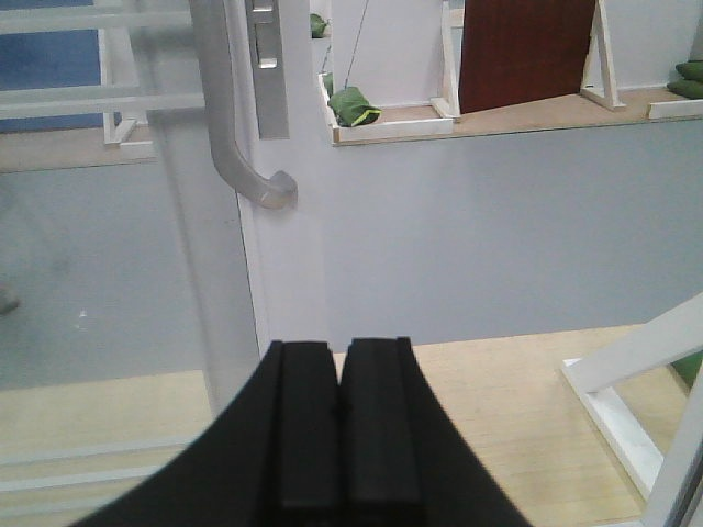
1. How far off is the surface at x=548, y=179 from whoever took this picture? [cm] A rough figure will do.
About 226 cm.
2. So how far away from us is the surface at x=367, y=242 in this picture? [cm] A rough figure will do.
About 185 cm.
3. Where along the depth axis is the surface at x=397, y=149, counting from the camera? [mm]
About 2577 mm.
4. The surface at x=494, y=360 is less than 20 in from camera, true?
No.
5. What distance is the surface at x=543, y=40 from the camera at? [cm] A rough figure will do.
About 288 cm.
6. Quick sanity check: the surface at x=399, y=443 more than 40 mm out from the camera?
Yes.
